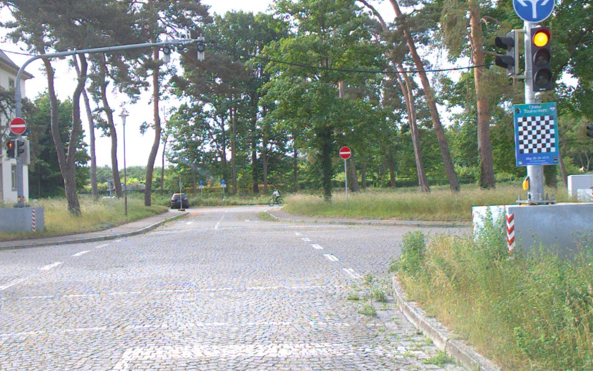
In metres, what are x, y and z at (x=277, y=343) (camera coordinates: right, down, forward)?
(-0.19, 1.50, 7.34)

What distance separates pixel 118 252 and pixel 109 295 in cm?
830

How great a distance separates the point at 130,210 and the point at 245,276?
30.7 m

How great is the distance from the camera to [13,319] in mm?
9330

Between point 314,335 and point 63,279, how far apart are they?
7.20m

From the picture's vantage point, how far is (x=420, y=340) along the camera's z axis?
25.1 feet

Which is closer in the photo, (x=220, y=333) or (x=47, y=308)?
(x=220, y=333)

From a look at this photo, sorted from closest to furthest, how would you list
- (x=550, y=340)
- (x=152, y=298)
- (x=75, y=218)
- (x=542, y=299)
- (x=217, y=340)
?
(x=550, y=340), (x=542, y=299), (x=217, y=340), (x=152, y=298), (x=75, y=218)

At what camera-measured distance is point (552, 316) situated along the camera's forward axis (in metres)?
6.45

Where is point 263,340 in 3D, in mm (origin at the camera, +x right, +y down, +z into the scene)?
(-344, 1520, 7538)

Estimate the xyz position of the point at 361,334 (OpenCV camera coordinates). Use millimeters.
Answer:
(678, 1501, 7781)

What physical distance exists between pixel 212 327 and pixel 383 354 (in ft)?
7.17

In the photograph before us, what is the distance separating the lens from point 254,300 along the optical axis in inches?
400

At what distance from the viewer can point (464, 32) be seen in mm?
31904

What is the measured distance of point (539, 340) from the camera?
234 inches

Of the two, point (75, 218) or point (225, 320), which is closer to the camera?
point (225, 320)

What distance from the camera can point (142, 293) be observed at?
1112cm

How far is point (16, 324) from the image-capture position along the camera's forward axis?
8.97m

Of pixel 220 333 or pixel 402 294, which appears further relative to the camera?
pixel 402 294

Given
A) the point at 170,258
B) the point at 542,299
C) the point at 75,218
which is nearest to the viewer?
the point at 542,299

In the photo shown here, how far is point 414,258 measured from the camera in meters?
10.5

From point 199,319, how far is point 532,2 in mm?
6362

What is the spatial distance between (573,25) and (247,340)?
3645 centimetres
